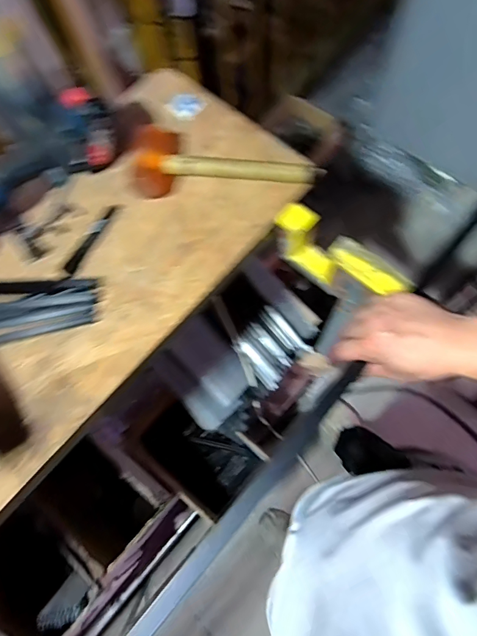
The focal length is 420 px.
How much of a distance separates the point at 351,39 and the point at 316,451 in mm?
1703

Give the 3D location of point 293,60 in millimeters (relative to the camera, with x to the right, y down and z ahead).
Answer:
(212, -990, 1612)

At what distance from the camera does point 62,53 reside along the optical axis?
0.83m

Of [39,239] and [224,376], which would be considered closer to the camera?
[39,239]

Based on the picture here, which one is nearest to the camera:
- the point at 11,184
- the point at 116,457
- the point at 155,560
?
the point at 11,184

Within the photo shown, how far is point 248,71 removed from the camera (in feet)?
4.75

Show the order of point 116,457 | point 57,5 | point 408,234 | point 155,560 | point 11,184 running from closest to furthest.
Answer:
1. point 11,184
2. point 57,5
3. point 116,457
4. point 155,560
5. point 408,234

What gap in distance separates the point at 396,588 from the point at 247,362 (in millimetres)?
721

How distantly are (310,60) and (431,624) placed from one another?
186.4 cm

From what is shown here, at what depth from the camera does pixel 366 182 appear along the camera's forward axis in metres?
1.68

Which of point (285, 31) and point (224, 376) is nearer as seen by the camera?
point (224, 376)

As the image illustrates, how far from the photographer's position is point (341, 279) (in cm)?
72.8

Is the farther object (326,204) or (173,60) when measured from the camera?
(326,204)

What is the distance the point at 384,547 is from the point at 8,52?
0.76m

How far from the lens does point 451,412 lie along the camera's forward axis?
1.45 m

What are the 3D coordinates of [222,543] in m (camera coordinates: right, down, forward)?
(-0.050, 0.730, 1.360)

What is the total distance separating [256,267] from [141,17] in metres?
0.61

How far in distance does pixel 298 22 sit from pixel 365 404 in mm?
1421

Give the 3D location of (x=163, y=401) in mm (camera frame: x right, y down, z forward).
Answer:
(-220, 245, 1224)

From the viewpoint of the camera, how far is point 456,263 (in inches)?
63.15

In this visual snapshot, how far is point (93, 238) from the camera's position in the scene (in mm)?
677

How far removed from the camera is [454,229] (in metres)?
1.63

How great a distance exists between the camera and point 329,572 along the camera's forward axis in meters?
0.36
